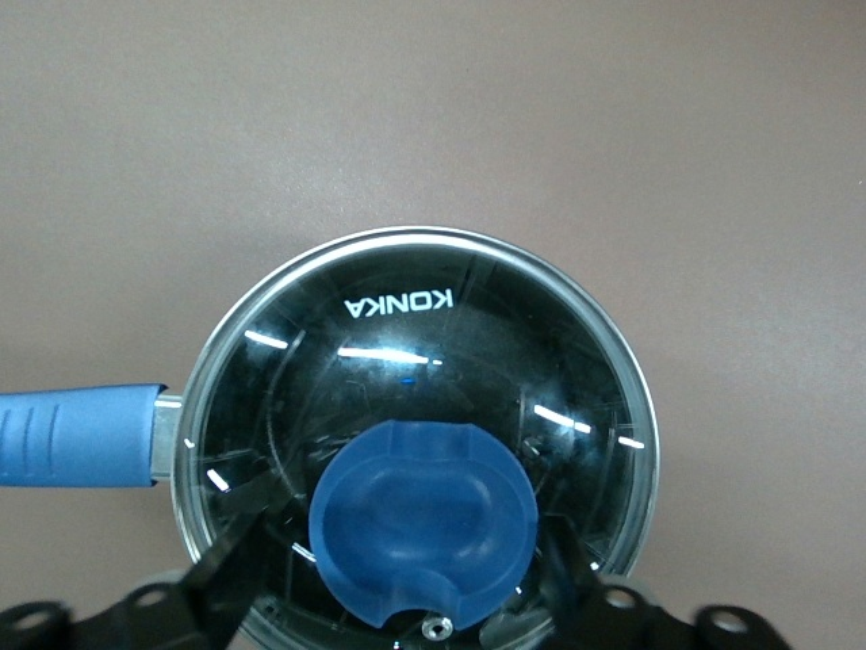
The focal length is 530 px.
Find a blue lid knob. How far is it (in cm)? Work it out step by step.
Location: (424, 522)
Edges: (308, 521), (537, 529)
Span in pixels = sqrt((537 - 308)^2 + (529 - 521)^2) = 229 px
True span ≈ 5.9 cm
Distance from the camera = focal length * true span / span in pixels = 530 * 5.9 / 229 = 13.7 cm
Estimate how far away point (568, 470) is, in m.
0.184
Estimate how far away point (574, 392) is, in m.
0.183
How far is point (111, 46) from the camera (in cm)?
25.5
